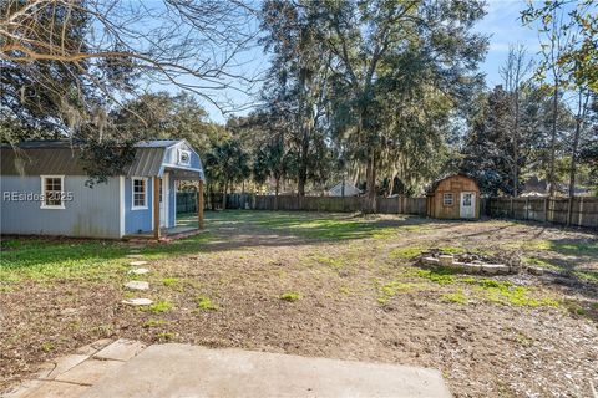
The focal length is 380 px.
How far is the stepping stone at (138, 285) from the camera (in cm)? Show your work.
Endpoints: (124, 284), (149, 286)
Physical span ≈ 35.2 cm
Apparent span = √((149 - 124)² + (286 - 284)²) = 25 px
Depth = focal length · physical span / apparent span = 380 · 35.2 / 25 = 535.0 cm
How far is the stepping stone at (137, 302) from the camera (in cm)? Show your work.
Endpoints: (121, 302), (153, 301)
Physical span ≈ 38.4 cm
Apparent span = √((153 - 121)² + (302 - 301)²) = 32 px
Depth = focal length · physical span / apparent span = 380 · 38.4 / 32 = 456.0 cm
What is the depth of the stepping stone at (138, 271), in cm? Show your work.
Endpoints: (128, 271), (149, 270)
Physical span ≈ 33.9 cm
Apparent span = √((149 - 128)² + (271 - 270)²) = 21 px
Depth = focal length · physical span / apparent span = 380 · 33.9 / 21 = 613.4 cm
